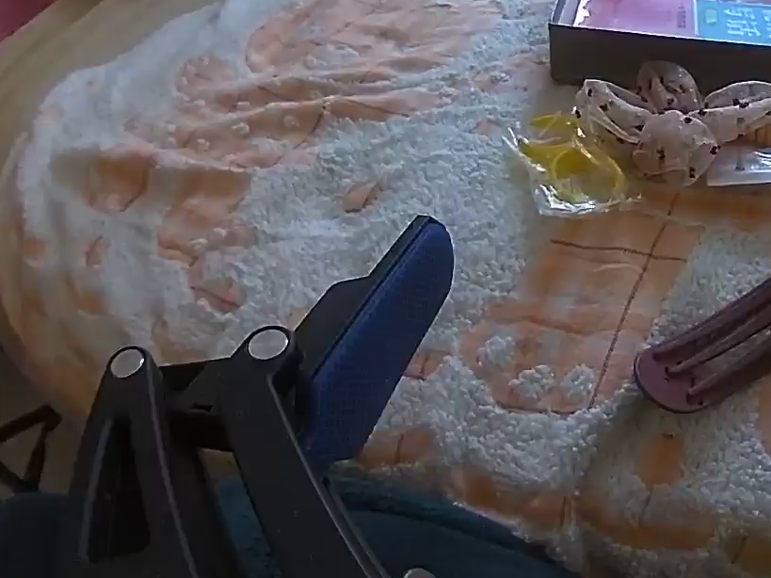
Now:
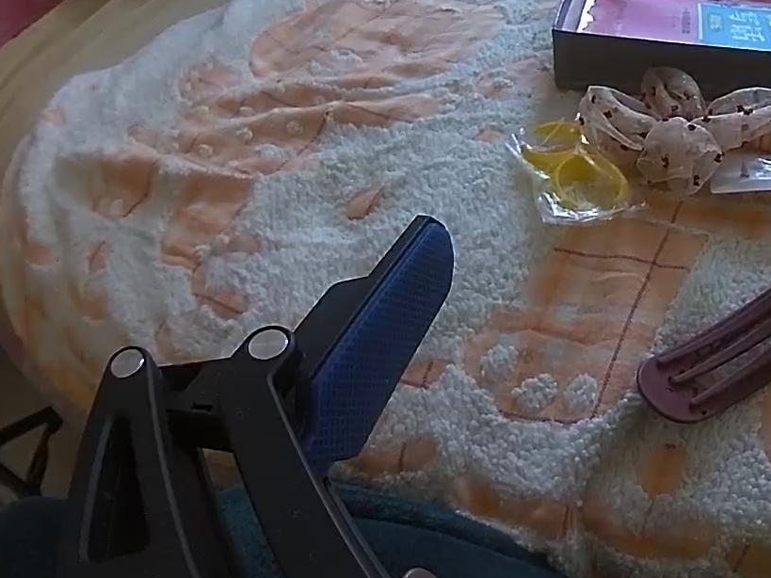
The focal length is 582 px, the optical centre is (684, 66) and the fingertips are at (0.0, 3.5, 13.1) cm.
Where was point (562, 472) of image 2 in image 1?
[559, 462]
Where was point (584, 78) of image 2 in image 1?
[580, 72]
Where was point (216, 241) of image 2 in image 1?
[212, 234]
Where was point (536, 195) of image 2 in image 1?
[532, 187]
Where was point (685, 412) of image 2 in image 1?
[682, 403]
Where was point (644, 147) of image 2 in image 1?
[640, 139]
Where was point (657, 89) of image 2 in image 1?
[653, 83]
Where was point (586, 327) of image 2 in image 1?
[584, 317]
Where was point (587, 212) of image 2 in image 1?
[584, 204]
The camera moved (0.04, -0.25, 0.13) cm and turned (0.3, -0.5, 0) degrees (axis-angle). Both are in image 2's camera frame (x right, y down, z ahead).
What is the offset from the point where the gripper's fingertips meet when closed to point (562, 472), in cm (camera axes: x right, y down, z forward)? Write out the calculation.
Same point in image 1: (559, 462)
Lens distortion: too large to triangulate
Depth by eye ≈ 15.8 cm
Right of the camera ≈ -4.1 cm
Down from the camera ≈ 13.7 cm
From the fingertips = (right, down, depth) - fingertips = (-4.1, 13.7, 15.8) - (0.0, 3.5, 13.1) = (-4.1, 10.2, 2.7) cm
If I closed now, would that point be between the fingertips? no
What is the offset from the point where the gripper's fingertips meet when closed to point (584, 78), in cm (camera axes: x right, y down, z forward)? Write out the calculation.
Same point in image 1: (580, 72)
Lens distortion: small
Without the rotation = (580, 72) rotated by (-0.3, 0.5, 0) degrees = (585, 75)
Disparity in y = 75 - 78 = -3 px, too small to triangulate
Depth by eye ≈ 36.3 cm
Right of the camera = (x - centre x) · depth / focal length = (584 - 684) · 36.3 / 582 = -6.2 cm
Down from the camera = (y - centre y) · depth / focal length = (78 - 66) · 36.3 / 582 = 0.7 cm
From the fingertips = (right, down, depth) - fingertips = (-6.2, 0.7, 36.3) - (0.0, 3.5, 13.1) = (-6.2, -2.8, 23.2) cm
If I closed now, would that point be between the fingertips? no
